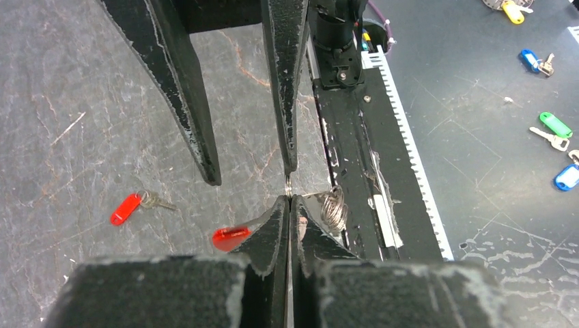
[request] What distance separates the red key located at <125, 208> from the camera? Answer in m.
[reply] 0.40 metres.
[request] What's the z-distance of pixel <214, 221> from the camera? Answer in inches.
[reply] 15 inches.
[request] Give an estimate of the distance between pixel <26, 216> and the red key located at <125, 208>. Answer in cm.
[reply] 14 centimetres.
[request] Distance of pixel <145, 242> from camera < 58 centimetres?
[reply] Yes.
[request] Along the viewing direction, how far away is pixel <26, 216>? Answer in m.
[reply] 0.40 metres.
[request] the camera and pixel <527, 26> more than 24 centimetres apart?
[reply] Yes.
